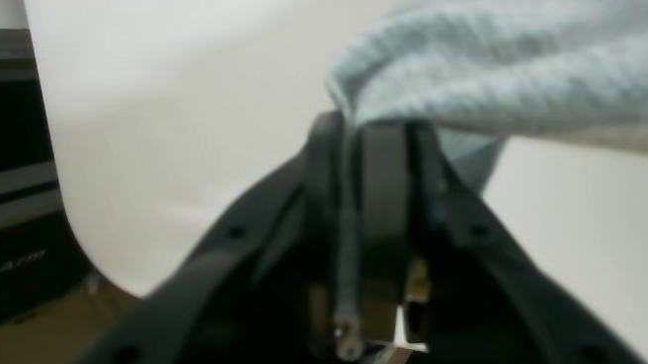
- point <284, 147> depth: 21.9 cm
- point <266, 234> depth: 8.6 cm
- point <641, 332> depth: 16.7 cm
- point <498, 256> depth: 7.9 cm
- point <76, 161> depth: 26.2 cm
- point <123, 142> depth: 24.9 cm
